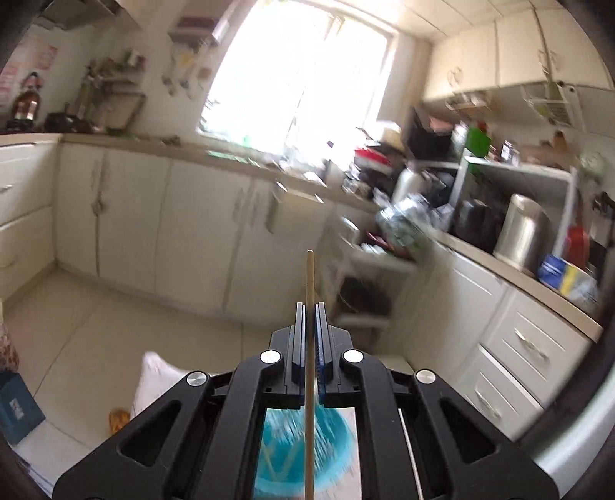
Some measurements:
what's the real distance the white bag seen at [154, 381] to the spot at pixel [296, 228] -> 27.9 inches.
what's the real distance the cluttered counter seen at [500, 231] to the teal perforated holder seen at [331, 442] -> 43.9 inches.
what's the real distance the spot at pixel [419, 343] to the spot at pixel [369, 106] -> 60.7 inches.
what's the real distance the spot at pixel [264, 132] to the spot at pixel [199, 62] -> 27.5 inches.
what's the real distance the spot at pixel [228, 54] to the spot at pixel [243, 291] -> 58.0 inches.
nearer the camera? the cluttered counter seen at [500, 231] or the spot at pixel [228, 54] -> The cluttered counter seen at [500, 231].
